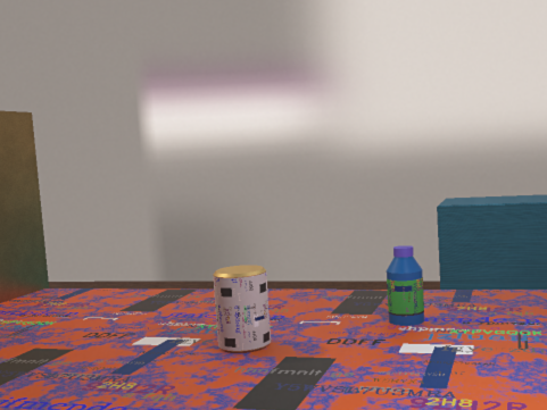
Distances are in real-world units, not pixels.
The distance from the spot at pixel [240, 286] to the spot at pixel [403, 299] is 0.25 m.
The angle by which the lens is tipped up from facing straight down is 85 deg.
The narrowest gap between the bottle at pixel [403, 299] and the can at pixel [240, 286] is 0.19 m.
